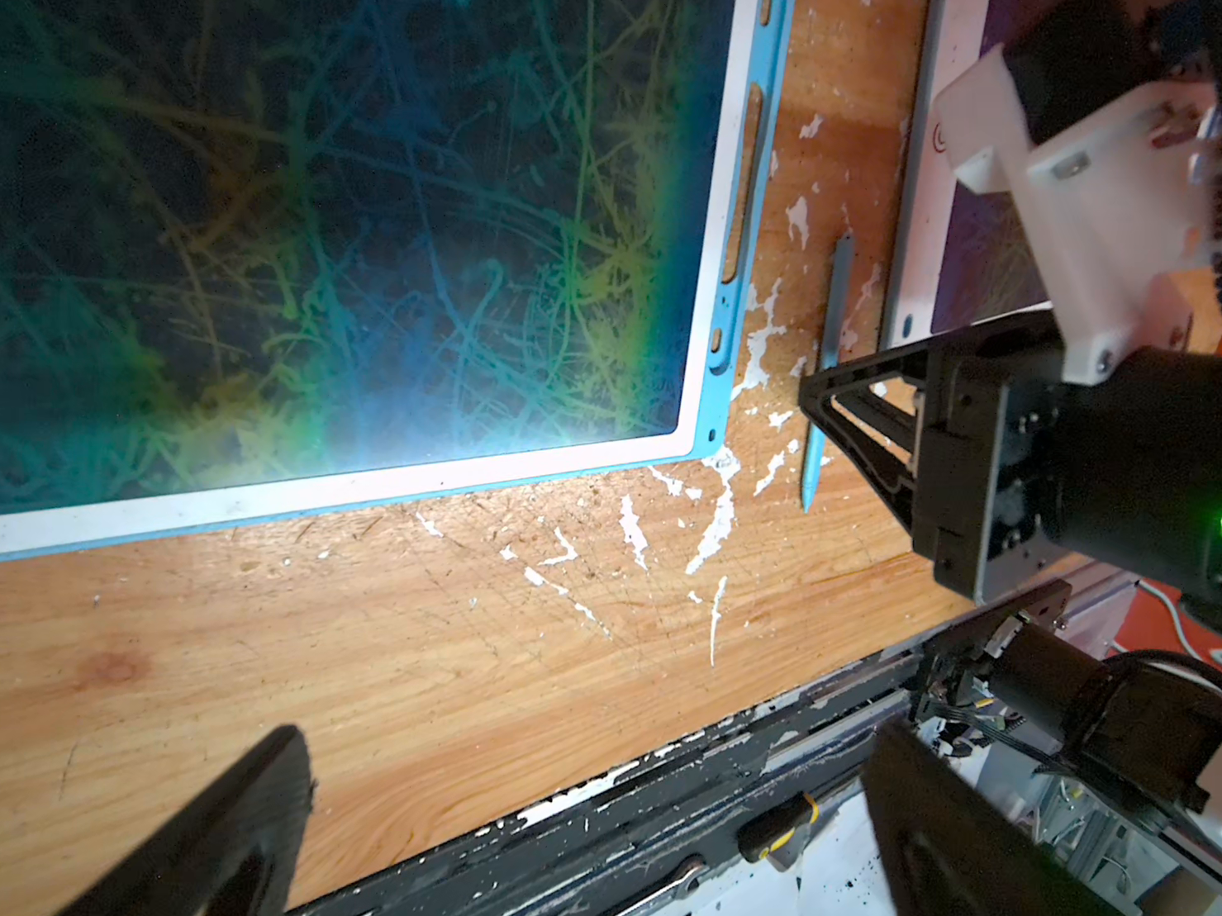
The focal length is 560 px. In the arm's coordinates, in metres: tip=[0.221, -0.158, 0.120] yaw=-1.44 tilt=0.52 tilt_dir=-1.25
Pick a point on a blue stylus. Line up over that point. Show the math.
Blue stylus: pixel (846, 242)
Spot straight below the gripper: (428, 505)
Gap right in the image: about 0.179 m
Gap up in the image: about 0.069 m
Image right, in the arm's axes = (cos(yaw), sin(yaw)) = (cos(-1.44), sin(-1.44)) = (0.130, -0.991)
Image up, in the arm's axes = (-sin(yaw), cos(yaw)) = (0.991, 0.130)
Move = gap right * image right + gap up * image up = 0.179 * (0.130, -0.991) + 0.069 * (0.991, 0.130) = (0.092, -0.168) m
Goal = tip + move = (0.221, -0.158) + (0.092, -0.168) = (0.313, -0.326) m
Distance to move = sqrt(0.092^2 + (-0.168)^2) = 0.192 m
Already lined up (within 0.02 m)? 0.192 >= 0.02, so no
